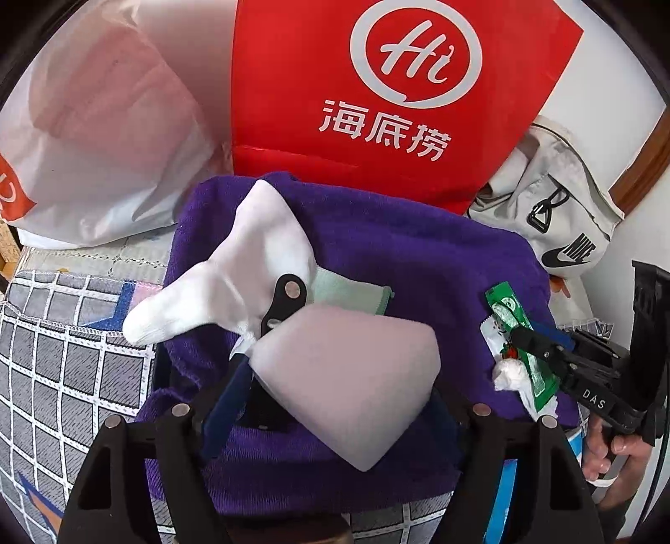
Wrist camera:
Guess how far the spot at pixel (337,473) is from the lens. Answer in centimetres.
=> 12.1 cm.
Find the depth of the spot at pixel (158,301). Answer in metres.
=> 0.092 m.
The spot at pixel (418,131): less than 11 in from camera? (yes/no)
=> Yes.
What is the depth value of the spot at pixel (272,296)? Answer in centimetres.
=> 14.4 cm.
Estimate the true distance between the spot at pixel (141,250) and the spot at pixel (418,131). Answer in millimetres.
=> 228 mm.
